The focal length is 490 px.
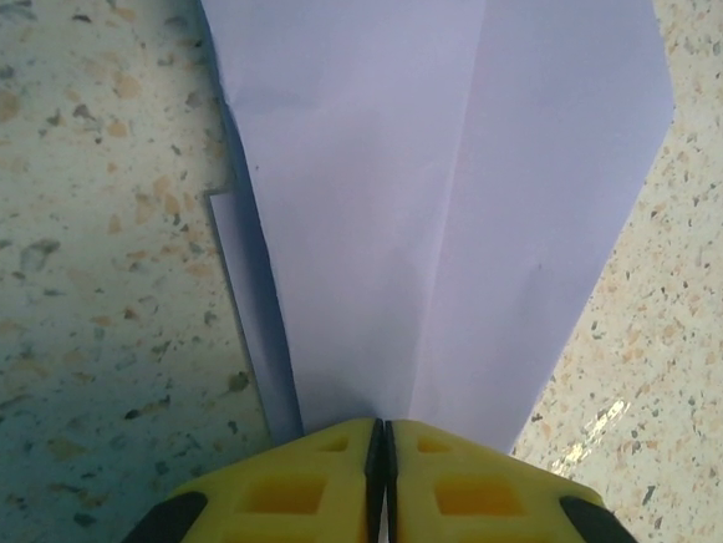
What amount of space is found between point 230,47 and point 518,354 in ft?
0.277

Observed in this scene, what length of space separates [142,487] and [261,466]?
0.025 m

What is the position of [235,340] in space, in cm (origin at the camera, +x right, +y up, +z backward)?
(-2.2, -1.2, -8.5)

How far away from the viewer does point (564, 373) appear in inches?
4.41

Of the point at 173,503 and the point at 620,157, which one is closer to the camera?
the point at 173,503

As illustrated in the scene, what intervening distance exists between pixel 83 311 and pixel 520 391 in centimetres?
8.8

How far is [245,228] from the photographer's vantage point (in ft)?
0.277

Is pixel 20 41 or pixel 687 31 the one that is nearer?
pixel 20 41

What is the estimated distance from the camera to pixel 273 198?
0.282 ft

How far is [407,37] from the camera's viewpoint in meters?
0.094

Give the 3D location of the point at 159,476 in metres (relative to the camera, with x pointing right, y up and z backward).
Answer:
(-0.034, -0.034, -0.081)

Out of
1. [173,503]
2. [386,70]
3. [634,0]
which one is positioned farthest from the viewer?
[634,0]

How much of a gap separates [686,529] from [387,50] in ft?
0.479

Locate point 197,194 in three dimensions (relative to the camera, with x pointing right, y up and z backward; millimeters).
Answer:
(-27, 13, -81)

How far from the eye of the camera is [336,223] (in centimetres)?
9.0

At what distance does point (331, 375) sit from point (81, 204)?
0.167 feet

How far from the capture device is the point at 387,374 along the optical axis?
9.7 cm

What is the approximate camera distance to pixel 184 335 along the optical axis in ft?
0.268

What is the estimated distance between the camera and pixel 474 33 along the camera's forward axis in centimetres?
10.0

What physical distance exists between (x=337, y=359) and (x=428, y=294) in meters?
0.023

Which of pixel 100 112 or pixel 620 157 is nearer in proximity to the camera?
pixel 100 112

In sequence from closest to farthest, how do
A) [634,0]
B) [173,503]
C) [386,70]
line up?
1. [173,503]
2. [386,70]
3. [634,0]

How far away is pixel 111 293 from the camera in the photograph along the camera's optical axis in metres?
0.078
